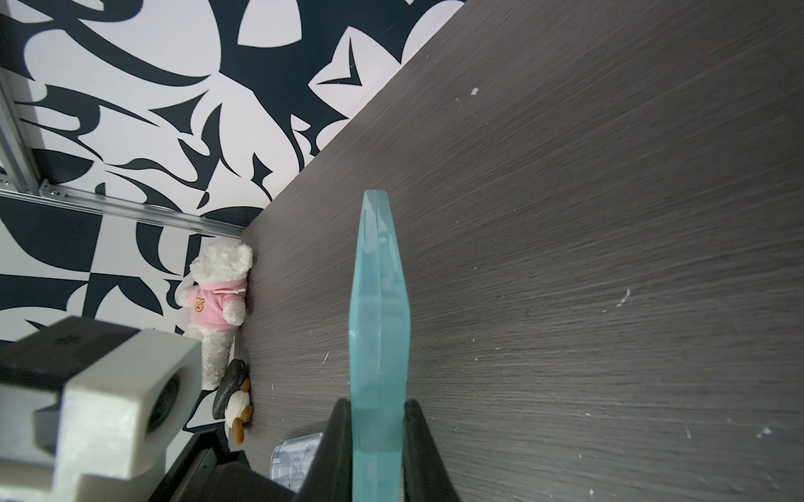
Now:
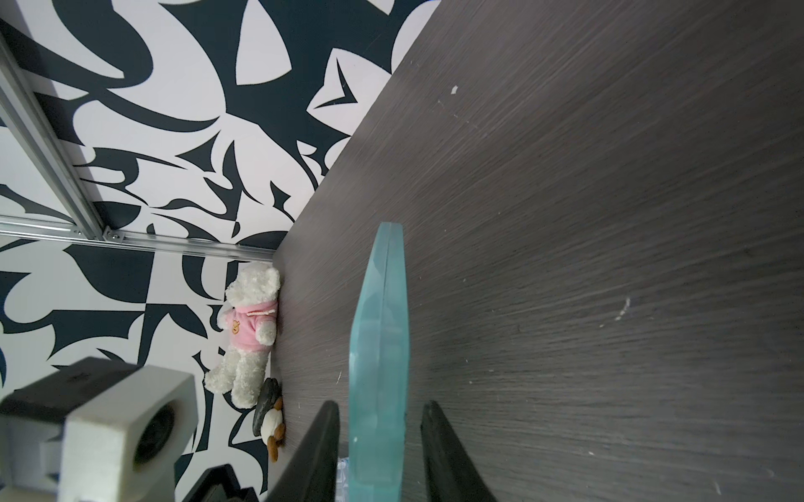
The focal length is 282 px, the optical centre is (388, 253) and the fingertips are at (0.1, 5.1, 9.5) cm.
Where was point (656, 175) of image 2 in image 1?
[660, 191]
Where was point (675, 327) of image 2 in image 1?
[665, 313]
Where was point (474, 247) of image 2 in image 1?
[488, 239]
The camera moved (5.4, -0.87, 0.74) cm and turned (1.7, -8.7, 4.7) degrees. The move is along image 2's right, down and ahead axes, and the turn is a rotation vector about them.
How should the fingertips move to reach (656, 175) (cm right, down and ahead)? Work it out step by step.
Same point in image 1: (660, 191)
Lens distortion: small
Without the rotation = (660, 191) rotated by (-1.7, 8.7, -4.7) degrees = (747, 161)
Disparity in x = 747 - 656 = 91 px
Pixels from centre = 747 - 388 = 359 px
Depth = (focal length * move right - pixels from centre * move ahead) / disparity = (282 * 5.4 - 359 * 0.74) / 91 = (1522.8 - 265.66) / 91 = 1257.14 / 91 = 13.8 cm
Right of the camera ~ 13.2 cm
Down from the camera ~ -3.5 cm
From the fingertips = (right, down, depth) - fingertips = (13.2, -3.5, 13.8) - (0.1, 5.1, 9.5) = (13.1, -8.6, 4.3) cm
Between the fingers? no
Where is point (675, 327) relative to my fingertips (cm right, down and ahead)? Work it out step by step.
Same point in image 1: (665, 313)
Lens distortion: small
Without the rotation = (665, 313) rotated by (-1.7, 8.7, -4.7) degrees = (773, 305)
Disparity in x = 773 - 675 = 98 px
Pixels from centre = 773 - 388 = 385 px
Depth = (focal length * move right - pixels from centre * move ahead) / disparity = (282 * 5.4 - 385 * 0.74) / 98 = (1522.8 - 284.9) / 98 = 1237.9 / 98 = 12.6 cm
Right of the camera ~ 12.9 cm
Down from the camera ~ 3.1 cm
From the fingertips = (right, down, depth) - fingertips = (12.9, 3.1, 12.6) - (0.1, 5.1, 9.5) = (12.8, -2.0, 3.1) cm
Between the fingers? no
